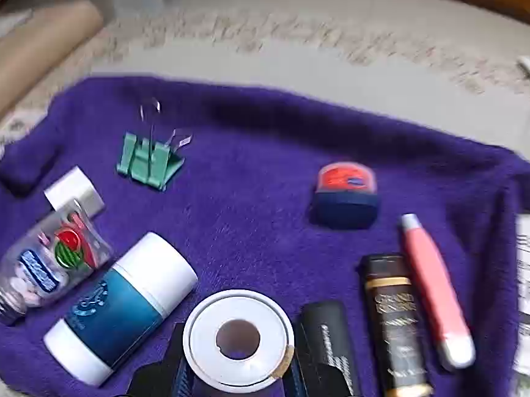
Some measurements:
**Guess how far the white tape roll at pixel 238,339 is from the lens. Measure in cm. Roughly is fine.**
Somewhere near 10 cm.

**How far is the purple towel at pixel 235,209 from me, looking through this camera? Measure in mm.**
Maybe 220 mm.

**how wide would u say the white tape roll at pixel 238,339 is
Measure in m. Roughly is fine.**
It measures about 0.03 m.

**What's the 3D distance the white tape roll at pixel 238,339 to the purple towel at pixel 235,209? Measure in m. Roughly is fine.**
It comes to 0.13 m.

